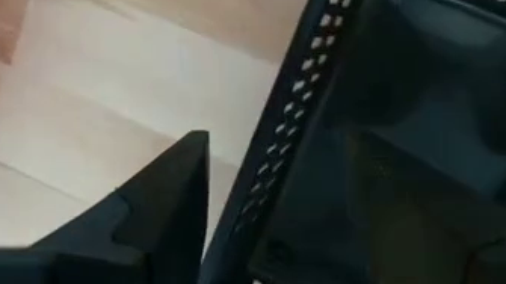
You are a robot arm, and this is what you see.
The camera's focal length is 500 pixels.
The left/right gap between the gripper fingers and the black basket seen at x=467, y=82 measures 7.2 centimetres right.
